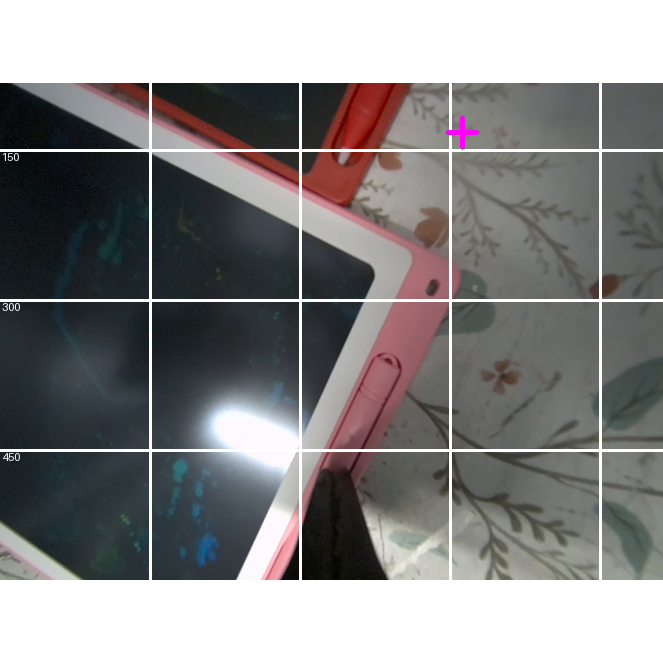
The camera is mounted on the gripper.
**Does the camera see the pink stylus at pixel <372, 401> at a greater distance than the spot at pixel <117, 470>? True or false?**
False.

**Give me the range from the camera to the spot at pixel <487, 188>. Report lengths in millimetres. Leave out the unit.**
83

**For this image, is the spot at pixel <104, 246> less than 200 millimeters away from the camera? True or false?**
True.

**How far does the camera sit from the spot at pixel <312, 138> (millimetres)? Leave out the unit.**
86

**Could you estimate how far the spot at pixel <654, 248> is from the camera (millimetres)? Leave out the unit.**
77

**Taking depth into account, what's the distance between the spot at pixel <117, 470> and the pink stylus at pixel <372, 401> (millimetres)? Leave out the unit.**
107

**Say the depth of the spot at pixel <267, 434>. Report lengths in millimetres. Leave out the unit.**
100

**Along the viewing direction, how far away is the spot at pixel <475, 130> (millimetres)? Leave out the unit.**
81

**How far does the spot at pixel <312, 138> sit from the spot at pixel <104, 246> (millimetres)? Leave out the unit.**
83

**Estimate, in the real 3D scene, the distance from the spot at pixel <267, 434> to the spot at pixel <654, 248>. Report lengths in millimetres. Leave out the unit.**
129

